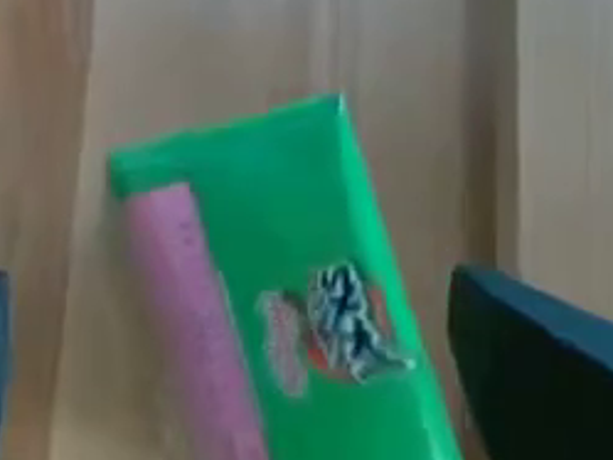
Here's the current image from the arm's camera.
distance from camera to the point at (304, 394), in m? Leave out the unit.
0.15
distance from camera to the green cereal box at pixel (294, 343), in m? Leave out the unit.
0.15
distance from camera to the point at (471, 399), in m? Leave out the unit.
0.11
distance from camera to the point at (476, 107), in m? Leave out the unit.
0.27
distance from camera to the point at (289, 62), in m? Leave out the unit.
0.26
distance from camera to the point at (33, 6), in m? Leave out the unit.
0.24
